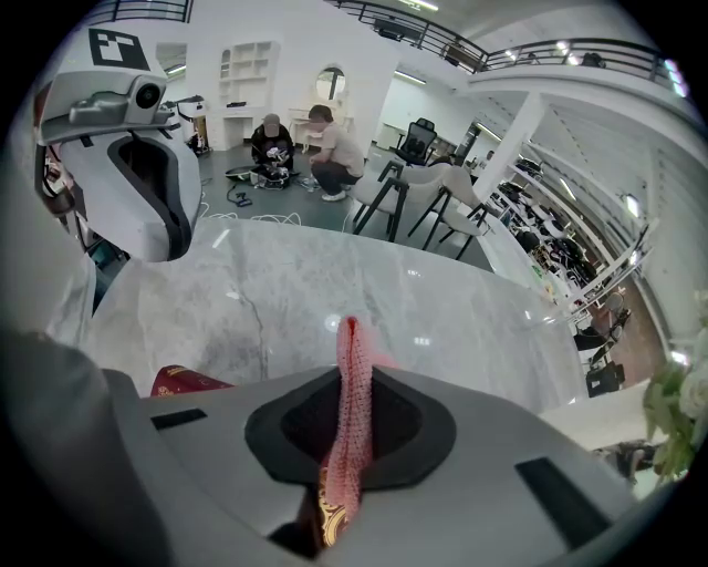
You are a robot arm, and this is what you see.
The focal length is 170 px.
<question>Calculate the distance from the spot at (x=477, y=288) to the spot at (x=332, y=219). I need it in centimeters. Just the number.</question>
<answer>145.1</answer>
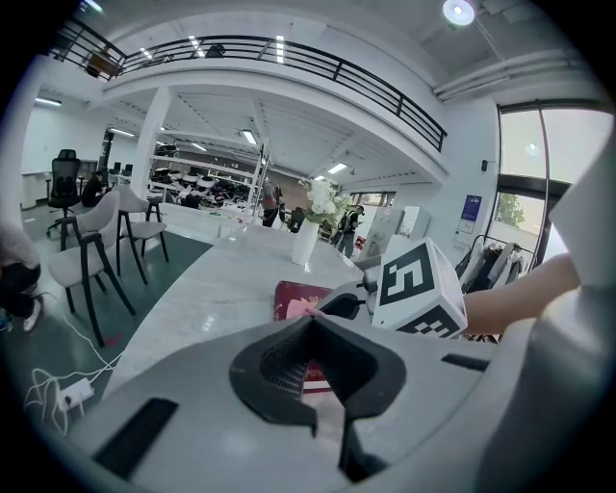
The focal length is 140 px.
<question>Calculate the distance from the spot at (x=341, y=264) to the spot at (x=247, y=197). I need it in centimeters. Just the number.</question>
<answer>188.8</answer>
